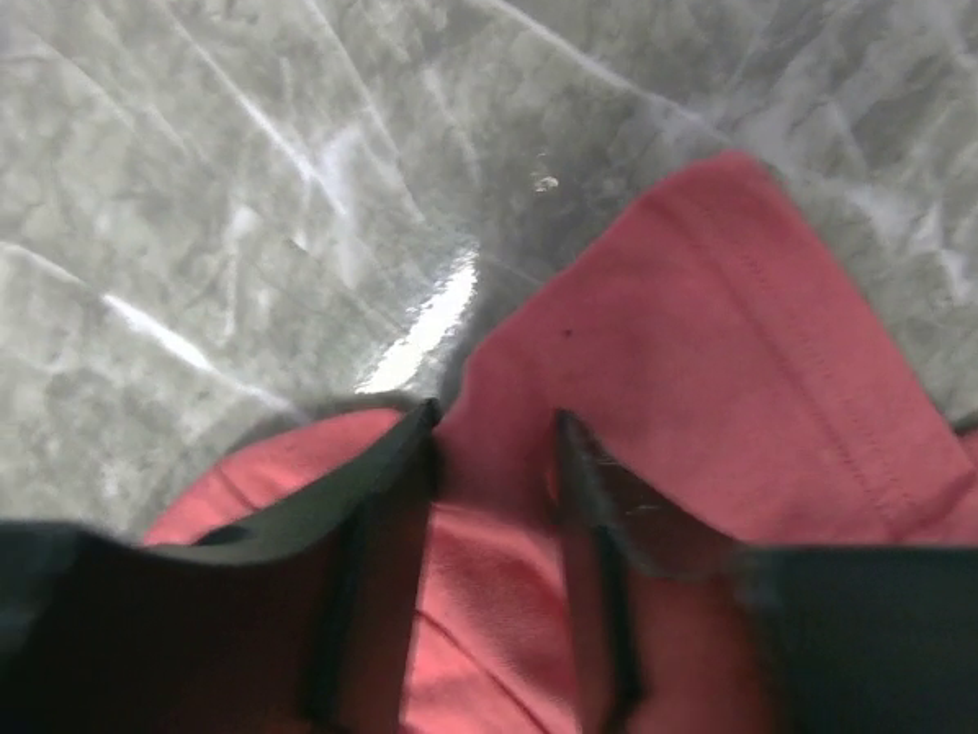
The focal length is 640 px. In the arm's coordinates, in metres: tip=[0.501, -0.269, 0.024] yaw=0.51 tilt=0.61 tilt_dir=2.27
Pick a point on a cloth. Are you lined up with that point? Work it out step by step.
Cloth: pixel (707, 334)
Where the gripper would land, going straight down: (495, 421)
Gap right in the image: about 0.046 m
Gap up in the image: about 0.023 m
Image right, in the arm's axes = (cos(yaw), sin(yaw)) = (cos(0.51), sin(0.51)) = (0.873, 0.488)
Image up, in the arm's axes = (-sin(yaw), cos(yaw)) = (-0.488, 0.873)
Move = gap right * image right + gap up * image up = 0.046 * (0.873, 0.488) + 0.023 * (-0.488, 0.873) = (0.029, 0.043) m
Goal = tip + move = (0.501, -0.269) + (0.029, 0.043) = (0.530, -0.226) m
Distance to move = sqrt(0.029^2 + 0.043^2) = 0.052 m
Lined up (within 0.02 m)? 0.052 >= 0.02, so no
